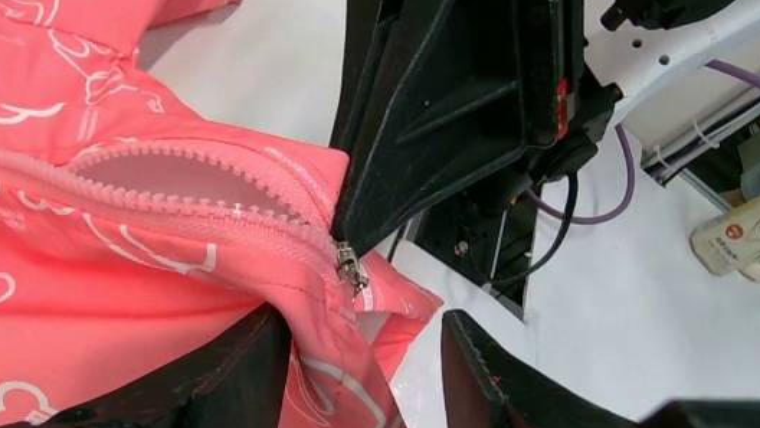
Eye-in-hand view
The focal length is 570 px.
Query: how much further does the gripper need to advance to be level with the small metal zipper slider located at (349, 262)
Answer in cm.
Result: 1.5
